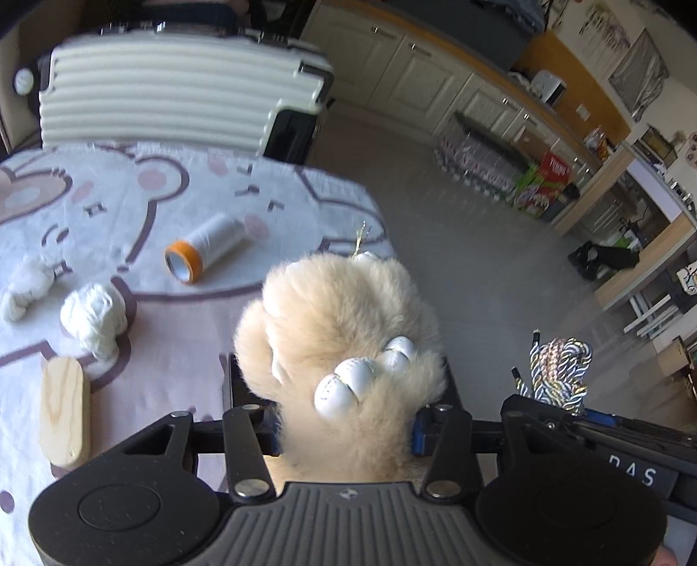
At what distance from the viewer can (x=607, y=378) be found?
972 mm

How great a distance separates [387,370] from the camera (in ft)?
0.349

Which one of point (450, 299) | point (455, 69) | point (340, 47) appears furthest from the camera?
point (455, 69)

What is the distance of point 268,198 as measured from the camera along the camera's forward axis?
0.429 m

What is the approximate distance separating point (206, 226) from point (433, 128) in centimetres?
135.5

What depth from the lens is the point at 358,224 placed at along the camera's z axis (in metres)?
0.473

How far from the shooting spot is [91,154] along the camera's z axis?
331 millimetres

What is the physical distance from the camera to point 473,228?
3.453 ft

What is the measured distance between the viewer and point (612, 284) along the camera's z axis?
4.102 feet

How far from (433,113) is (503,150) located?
0.355m

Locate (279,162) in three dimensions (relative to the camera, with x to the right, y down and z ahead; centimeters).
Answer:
(-11.4, -26.1, 49.2)

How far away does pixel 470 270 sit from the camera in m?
0.882

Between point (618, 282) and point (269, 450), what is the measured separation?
71.06 inches

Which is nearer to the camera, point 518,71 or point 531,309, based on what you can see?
point 531,309

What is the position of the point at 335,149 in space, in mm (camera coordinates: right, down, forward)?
(-39, -553, 971)

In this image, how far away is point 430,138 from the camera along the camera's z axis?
1.318 meters

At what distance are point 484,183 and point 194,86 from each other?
1283 millimetres

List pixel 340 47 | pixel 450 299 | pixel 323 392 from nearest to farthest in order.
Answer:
pixel 323 392, pixel 450 299, pixel 340 47

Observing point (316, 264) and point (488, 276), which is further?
point (488, 276)

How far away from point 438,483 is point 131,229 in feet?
1.288

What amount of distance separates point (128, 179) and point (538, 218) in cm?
183.6

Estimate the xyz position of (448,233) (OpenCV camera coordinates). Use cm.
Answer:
(31.2, -25.9, 94.7)

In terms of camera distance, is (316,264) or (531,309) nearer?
(316,264)
